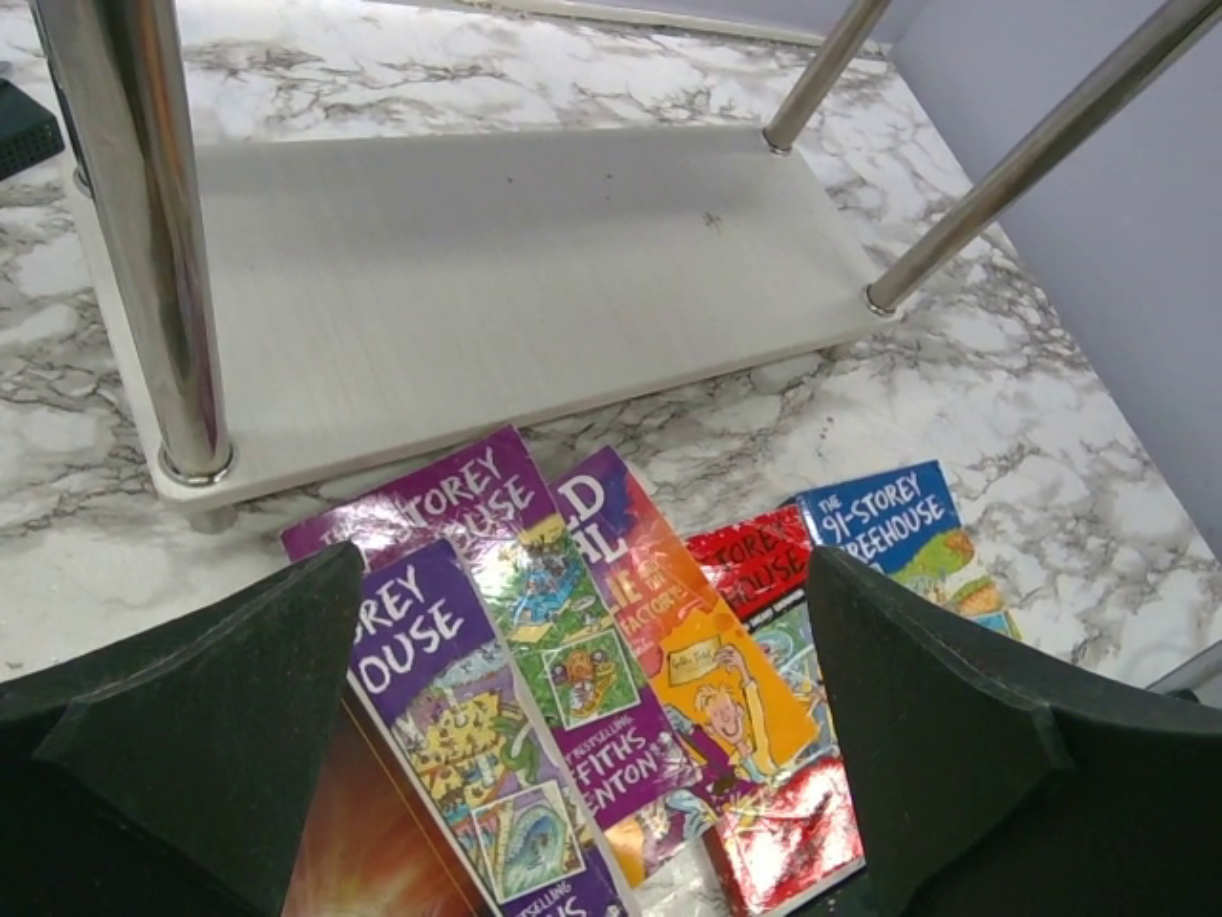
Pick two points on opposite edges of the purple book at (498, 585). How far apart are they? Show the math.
Actual span ~ 21.1 cm
Edge pixels: (391, 482), (696, 776)
Span in the image = sqrt((696 - 391)**2 + (776 - 482)**2) = 424 px
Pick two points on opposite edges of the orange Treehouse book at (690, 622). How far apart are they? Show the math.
Actual span ~ 20.0 cm
Edge pixels: (603, 449), (769, 780)
Span in the image = sqrt((769 - 603)**2 + (780 - 449)**2) = 370 px
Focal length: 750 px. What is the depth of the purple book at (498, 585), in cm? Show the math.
Depth = focal length * actual span / span in the image = 750 * 21.1 / 424 = 37.3 cm
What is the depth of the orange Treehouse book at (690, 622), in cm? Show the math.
Depth = focal length * actual span / span in the image = 750 * 20.0 / 370 = 40.5 cm
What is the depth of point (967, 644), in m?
0.09
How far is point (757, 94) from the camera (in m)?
0.75
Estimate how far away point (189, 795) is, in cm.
8.9
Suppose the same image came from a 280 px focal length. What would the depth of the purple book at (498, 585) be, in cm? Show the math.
Depth = focal length * actual span / span in the image = 280 * 21.1 / 424 = 13.9 cm
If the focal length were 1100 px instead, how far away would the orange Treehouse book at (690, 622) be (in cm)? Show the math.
Depth = focal length * actual span / span in the image = 1100 * 20.0 / 370 = 59.5 cm
